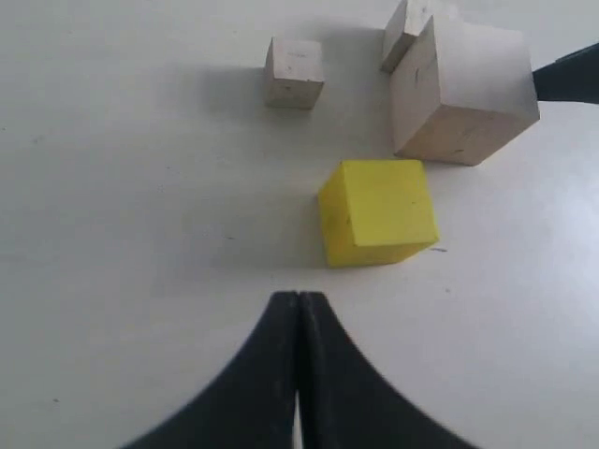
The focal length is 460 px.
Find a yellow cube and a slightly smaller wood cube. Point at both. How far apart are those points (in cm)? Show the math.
Yellow cube: at (377, 215), depth ≈ 29.5 cm
Slightly smaller wood cube: at (294, 61), depth ≈ 35.3 cm
Difference in the image plane ≈ 12.8 cm
Depth difference = 35.3 − 29.5 = 5.8 cm
Straight-line distance = √(difference in the image plane² + depth difference²) = √(12.8² + 5.8²) = 14.1 cm
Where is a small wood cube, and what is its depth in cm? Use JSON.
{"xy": [464, 95], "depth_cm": 32.5}
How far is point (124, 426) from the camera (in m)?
0.274
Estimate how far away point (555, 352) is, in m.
0.355
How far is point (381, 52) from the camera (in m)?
0.427
